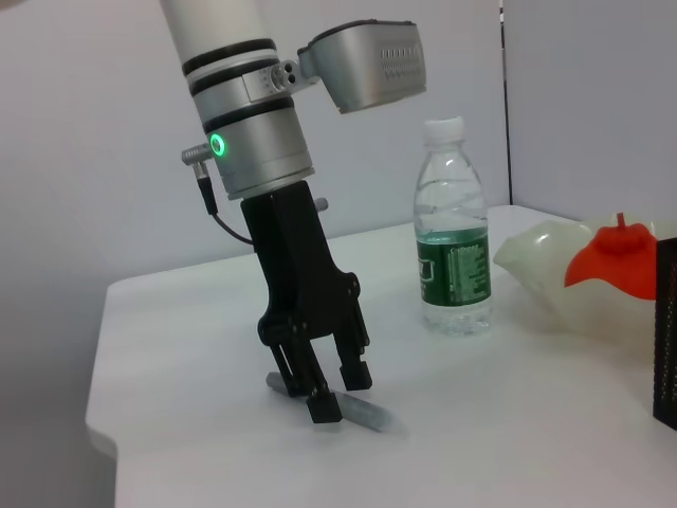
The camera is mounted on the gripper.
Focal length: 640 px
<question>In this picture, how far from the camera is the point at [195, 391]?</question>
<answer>20 in.</answer>
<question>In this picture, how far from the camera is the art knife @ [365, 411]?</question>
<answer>16 in.</answer>
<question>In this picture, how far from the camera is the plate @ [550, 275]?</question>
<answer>23 in.</answer>
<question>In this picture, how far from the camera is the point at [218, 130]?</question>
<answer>14 in.</answer>
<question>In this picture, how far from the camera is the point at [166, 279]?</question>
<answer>32 in.</answer>
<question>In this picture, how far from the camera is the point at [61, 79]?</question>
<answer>31 in.</answer>
